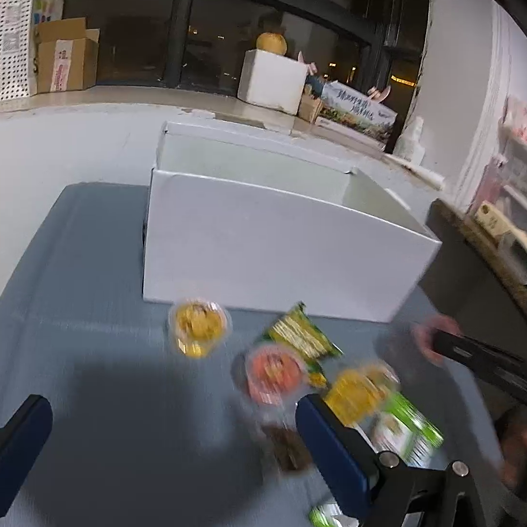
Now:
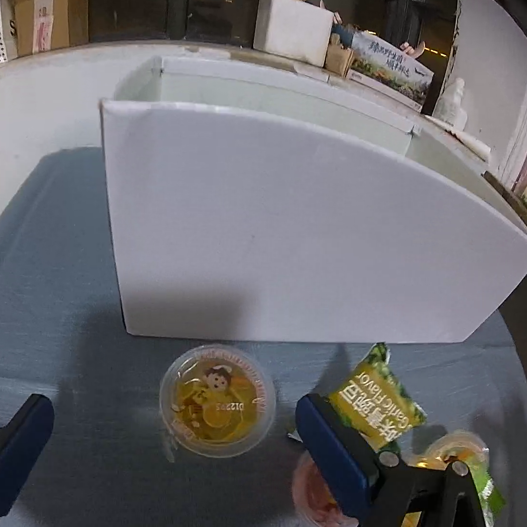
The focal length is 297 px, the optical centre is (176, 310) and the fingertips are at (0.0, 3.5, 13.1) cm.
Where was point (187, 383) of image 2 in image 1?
[183, 312]
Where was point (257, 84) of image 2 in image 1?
[235, 144]
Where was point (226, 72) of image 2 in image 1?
[214, 135]
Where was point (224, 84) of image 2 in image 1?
[212, 144]
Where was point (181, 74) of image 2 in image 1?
[181, 134]
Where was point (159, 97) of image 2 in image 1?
[166, 155]
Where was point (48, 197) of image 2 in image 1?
[77, 217]
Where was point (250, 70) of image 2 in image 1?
[232, 134]
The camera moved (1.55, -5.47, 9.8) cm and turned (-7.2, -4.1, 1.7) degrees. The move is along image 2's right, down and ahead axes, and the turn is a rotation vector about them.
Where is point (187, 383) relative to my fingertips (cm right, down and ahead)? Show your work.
Same point in image 1: (183, 312)
Lens distortion: small
Without the rotation = (183, 312) rotated by (7.2, 4.1, -1.7) degrees = (204, 274)
Disparity in y = 274 - 383 = -109 px
Pixels from centre = 274 - 310 = -36 px
Depth = (focal length * move down - pixels from centre * move ahead) / disparity = (297 * (-5.47) - (-36) * 9.8) / (-109) = (-1624.59 - (-352.8)) / (-109) = -1271.79 / (-109) = 11.7 cm
Right of the camera = (x - centre x) * depth / focal length = (187 - 176) * 11.7 / 297 = 0.4 cm
Down from the camera = (y - centre y) * depth / focal length = (383 - 310) * 11.7 / 297 = 2.9 cm
Offset = (right, down, depth) - fingertips = (0.4, 2.9, 11.7) - (0.0, 3.5, 13.1) = (0.4, -0.6, -1.4) cm
Is that point where the fingertips would close? yes
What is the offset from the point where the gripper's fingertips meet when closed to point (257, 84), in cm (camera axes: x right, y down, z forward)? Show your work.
Same point in image 1: (235, 144)
Lens distortion: too large to triangulate
Depth by eye ≈ 19.9 cm
Right of the camera ≈ 7.3 cm
Down from the camera ≈ -20.1 cm
Offset = (right, down, depth) - fingertips = (7.3, -20.1, 19.9) - (0.0, 3.5, 13.1) = (7.3, -23.6, 6.8) cm
Is that point where the fingertips would close? no
